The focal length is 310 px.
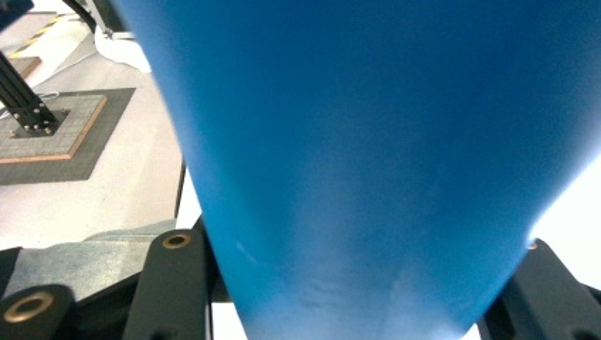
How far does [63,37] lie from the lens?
1986 mm

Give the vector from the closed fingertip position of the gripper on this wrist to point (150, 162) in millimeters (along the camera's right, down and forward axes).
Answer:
(-588, -35, 1082)

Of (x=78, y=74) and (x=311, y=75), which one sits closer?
(x=311, y=75)

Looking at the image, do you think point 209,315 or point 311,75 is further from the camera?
point 209,315

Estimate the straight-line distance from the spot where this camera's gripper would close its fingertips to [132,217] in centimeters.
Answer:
108.1

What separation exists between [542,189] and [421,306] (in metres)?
0.035

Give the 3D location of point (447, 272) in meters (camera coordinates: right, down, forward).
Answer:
(0.029, 0.020, 0.061)

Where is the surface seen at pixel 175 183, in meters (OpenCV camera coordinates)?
(-0.455, 0.051, 1.120)

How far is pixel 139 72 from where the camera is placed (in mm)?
1658

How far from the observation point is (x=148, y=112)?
1.415 meters

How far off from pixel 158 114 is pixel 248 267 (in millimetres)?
1506

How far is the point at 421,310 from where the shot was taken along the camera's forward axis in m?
0.069

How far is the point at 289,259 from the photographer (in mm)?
61

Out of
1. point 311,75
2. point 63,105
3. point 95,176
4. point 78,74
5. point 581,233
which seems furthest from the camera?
point 78,74

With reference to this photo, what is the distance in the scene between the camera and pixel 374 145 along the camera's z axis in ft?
0.146

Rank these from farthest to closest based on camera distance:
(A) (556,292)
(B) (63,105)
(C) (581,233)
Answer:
1. (B) (63,105)
2. (C) (581,233)
3. (A) (556,292)

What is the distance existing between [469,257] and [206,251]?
0.193 ft

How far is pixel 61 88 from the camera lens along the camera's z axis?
1.573 meters

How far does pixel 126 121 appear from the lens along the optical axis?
1376 mm

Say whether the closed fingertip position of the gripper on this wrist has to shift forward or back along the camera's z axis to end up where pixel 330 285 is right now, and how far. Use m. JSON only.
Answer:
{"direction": "back", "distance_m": 0.048}

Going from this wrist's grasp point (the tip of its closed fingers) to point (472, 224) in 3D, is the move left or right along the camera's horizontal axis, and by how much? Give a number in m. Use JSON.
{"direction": "right", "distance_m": 0.021}

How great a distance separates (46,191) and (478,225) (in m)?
1.422

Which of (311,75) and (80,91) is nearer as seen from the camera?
(311,75)

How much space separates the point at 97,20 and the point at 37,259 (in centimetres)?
194.1

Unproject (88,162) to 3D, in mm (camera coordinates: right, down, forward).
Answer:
(-830, -29, 1201)

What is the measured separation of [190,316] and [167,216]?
1.056 meters

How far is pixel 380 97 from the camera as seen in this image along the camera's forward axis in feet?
0.133
